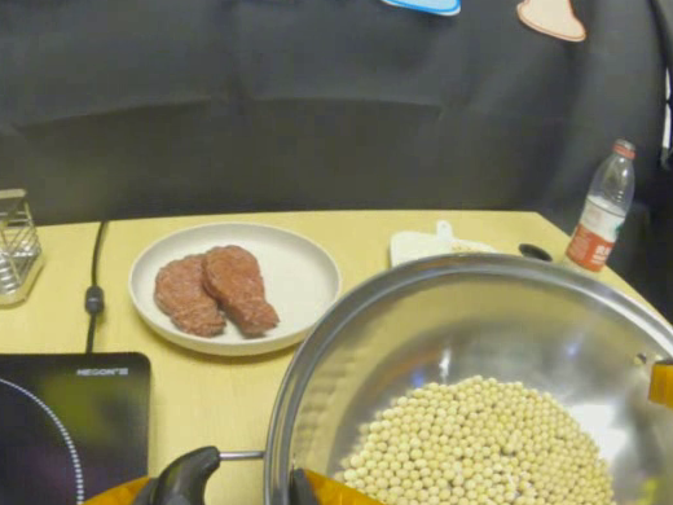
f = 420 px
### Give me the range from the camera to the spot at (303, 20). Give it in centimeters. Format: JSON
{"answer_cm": 51.4}

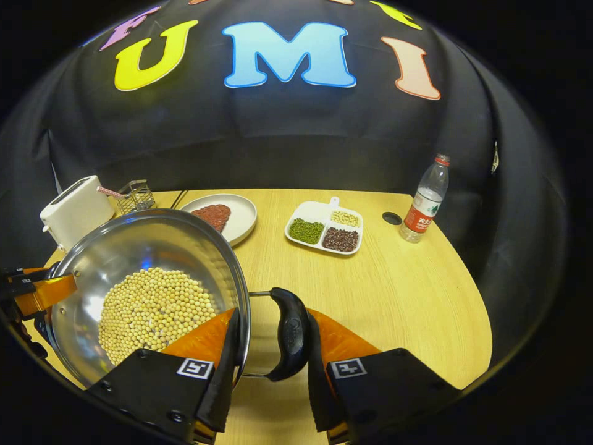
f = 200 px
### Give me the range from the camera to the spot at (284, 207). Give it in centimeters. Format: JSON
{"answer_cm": 51.7}

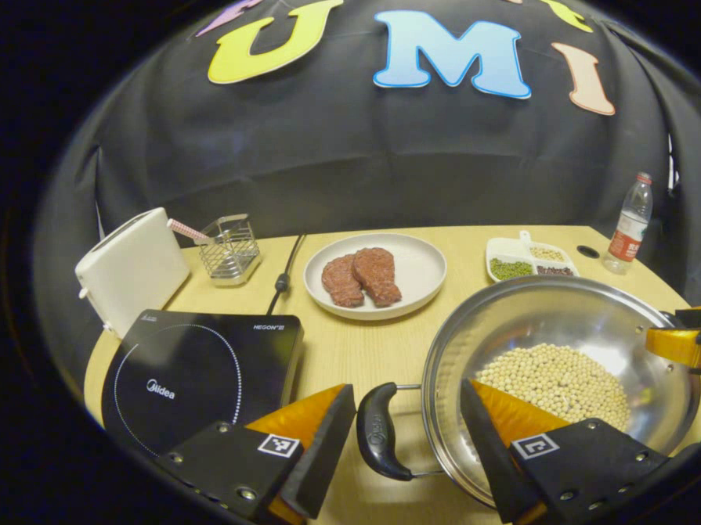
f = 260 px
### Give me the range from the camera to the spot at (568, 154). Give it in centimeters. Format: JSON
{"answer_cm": 41.2}

